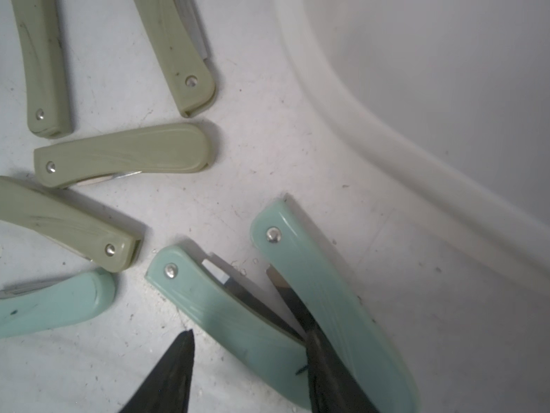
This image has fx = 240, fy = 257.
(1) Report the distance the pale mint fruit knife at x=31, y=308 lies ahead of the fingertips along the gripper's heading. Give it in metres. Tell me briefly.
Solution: 0.022 m ahead.
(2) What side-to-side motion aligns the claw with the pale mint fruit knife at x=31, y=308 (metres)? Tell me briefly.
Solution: 0.112 m left, more or less.
